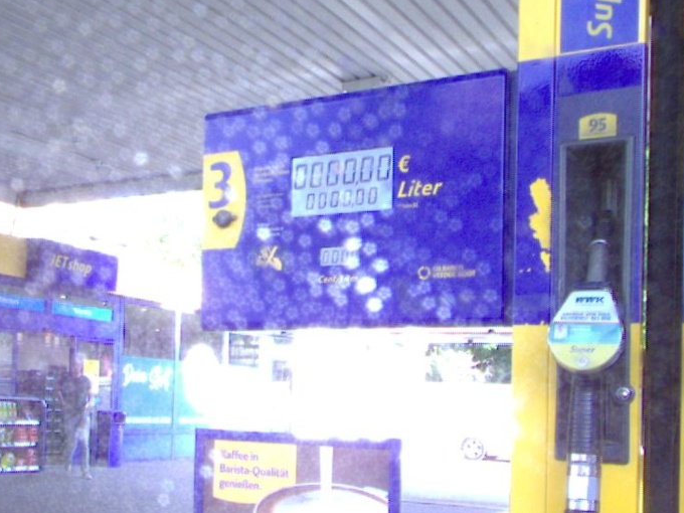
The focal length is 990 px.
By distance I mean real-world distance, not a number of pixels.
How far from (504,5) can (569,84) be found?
120 millimetres

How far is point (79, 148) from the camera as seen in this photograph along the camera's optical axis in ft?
46.1

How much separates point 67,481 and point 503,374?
13.1 metres

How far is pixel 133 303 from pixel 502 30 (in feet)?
55.2

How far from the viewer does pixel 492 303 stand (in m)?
1.28

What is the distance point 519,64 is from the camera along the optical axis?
129 centimetres

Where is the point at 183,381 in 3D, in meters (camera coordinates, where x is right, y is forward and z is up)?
(-3.12, 18.98, -2.36)

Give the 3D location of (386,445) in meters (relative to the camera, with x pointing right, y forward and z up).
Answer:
(1.20, 28.41, -5.20)

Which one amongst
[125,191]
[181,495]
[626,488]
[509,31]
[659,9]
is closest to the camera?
[509,31]

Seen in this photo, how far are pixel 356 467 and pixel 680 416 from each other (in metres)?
19.8

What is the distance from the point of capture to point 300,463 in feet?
67.6

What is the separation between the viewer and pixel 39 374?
837 inches

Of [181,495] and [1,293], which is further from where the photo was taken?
[1,293]

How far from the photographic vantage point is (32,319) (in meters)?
15.1

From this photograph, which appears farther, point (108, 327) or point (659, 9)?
point (108, 327)

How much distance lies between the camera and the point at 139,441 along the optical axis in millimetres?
17545

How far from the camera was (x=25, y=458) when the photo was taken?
1421 cm

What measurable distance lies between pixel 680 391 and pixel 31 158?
1430 cm

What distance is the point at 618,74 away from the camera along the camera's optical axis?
1.24m

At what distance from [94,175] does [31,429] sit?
4108mm

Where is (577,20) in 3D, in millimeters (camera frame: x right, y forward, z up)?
(269, 1259, 263)

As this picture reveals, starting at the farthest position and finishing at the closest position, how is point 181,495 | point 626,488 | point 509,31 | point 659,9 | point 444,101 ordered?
point 181,495 > point 626,488 > point 444,101 > point 659,9 > point 509,31
